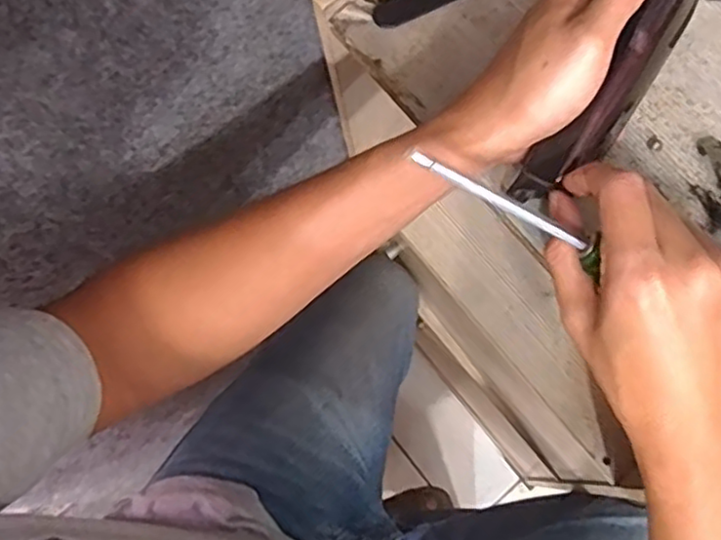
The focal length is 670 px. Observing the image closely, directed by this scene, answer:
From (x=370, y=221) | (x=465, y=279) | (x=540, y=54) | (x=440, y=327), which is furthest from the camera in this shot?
(x=440, y=327)

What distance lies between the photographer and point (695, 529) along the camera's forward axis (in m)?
0.291

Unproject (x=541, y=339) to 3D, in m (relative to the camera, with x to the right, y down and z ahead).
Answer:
(0.176, 0.066, 0.628)

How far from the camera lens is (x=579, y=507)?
720mm

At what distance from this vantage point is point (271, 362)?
700 millimetres

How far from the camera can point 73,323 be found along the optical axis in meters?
0.406

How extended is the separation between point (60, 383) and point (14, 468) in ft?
0.153

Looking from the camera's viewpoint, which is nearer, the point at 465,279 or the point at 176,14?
the point at 176,14

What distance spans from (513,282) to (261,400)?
0.898 feet

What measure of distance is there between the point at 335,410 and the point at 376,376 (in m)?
0.074

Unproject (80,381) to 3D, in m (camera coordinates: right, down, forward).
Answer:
(-0.148, 0.059, 0.383)

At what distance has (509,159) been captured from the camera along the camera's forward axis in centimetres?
36.9

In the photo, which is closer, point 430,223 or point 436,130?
point 436,130

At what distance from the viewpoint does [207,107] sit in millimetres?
466

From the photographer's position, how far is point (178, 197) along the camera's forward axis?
531 mm

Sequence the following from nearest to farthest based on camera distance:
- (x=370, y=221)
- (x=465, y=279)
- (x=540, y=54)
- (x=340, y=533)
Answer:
(x=540, y=54) → (x=370, y=221) → (x=340, y=533) → (x=465, y=279)

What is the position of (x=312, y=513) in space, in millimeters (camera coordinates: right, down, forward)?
(-38, 211, 604)

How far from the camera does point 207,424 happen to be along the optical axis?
0.690 metres

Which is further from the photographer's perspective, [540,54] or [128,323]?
[128,323]

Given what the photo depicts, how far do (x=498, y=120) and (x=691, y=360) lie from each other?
0.487 ft

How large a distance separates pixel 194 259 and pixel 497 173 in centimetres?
18.1

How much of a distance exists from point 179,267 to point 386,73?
17.3 centimetres

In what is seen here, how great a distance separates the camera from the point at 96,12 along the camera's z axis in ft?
1.144
